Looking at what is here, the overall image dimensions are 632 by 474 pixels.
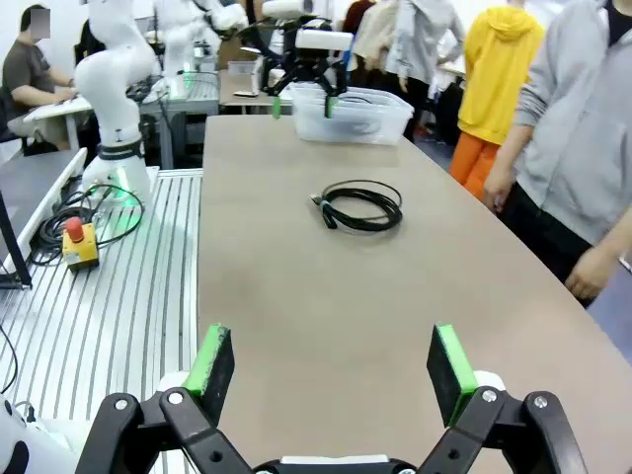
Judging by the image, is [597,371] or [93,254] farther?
[93,254]

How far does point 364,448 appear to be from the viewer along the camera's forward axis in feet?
0.979

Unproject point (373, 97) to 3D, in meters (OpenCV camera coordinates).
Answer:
(0.176, -0.461, 1.042)

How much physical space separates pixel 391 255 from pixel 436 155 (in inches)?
130.01

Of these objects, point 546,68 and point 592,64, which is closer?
point 592,64

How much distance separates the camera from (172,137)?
76.63 inches

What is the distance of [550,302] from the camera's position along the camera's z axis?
1.619 feet

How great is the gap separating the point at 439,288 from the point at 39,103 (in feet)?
7.761

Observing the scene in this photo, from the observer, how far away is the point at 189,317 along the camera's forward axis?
1.925ft

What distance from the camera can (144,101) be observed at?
167.9 centimetres

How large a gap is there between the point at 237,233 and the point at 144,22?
2.376 metres

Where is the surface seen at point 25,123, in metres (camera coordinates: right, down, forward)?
(-1.718, -0.713, 1.502)

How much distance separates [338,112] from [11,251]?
799 mm

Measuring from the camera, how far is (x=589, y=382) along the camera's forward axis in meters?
0.362

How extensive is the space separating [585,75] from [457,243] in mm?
515

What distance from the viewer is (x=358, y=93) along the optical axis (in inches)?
40.68

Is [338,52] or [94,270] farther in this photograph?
[94,270]

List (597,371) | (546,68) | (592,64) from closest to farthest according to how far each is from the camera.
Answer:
(597,371), (592,64), (546,68)

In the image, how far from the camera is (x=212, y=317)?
41.1cm

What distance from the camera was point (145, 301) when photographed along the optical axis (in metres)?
0.602

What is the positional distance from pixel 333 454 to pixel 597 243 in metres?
0.761

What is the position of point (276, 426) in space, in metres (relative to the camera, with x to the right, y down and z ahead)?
(-0.040, 0.173, 0.310)

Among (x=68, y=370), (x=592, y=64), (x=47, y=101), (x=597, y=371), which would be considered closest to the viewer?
(x=597, y=371)
